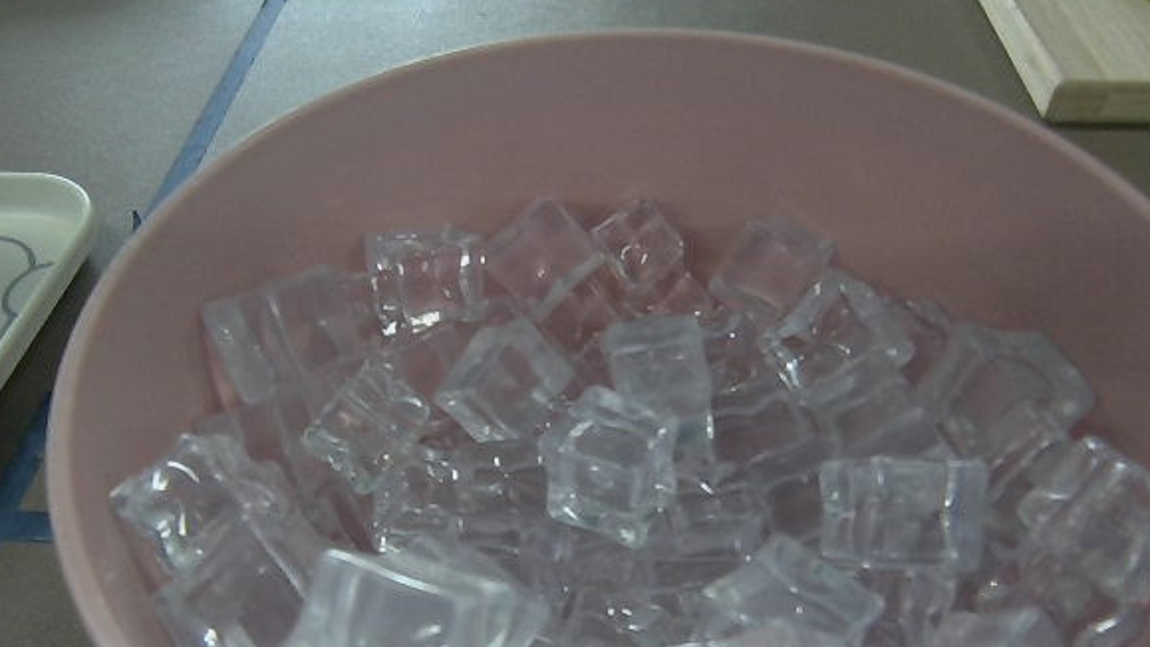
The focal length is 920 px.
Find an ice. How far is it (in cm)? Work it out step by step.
Location: (606, 453)
Edge pixels: (540, 438), (674, 488)
Span in the image = sqrt((674 - 540)^2 + (488 - 438)^2) = 143 px
Physical span: about 3.0 cm
Depth = focal length * physical span / span in the image = 920 * 3.0 / 143 = 19.3 cm
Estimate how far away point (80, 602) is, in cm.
13.0
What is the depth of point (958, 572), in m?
0.173
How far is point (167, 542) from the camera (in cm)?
15.6
